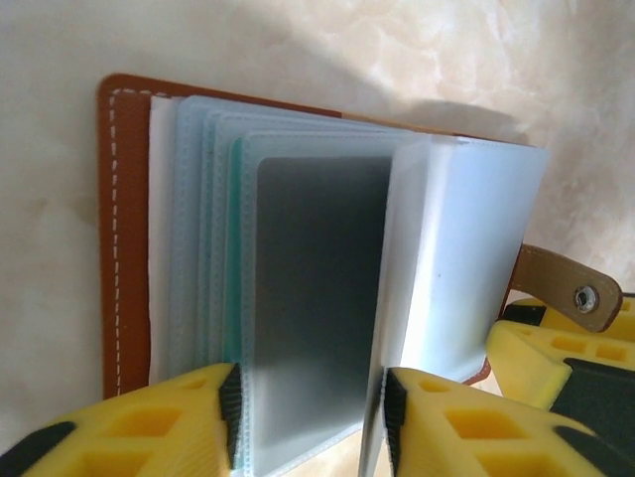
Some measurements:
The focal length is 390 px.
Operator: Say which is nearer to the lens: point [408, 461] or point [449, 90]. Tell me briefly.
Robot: Should be point [408, 461].
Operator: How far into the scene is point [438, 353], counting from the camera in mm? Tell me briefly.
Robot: The depth is 140 mm.
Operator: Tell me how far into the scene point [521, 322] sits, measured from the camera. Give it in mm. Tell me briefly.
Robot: It's about 165 mm away.
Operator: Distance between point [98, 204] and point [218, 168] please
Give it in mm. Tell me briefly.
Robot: It comes to 24 mm.
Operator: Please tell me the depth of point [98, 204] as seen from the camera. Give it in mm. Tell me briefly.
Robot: Roughly 76 mm from the viewpoint.
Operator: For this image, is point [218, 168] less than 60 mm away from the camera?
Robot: no
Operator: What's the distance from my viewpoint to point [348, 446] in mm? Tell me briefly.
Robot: 148 mm, roughly.
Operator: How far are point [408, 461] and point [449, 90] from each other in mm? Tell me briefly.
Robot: They're about 113 mm apart.
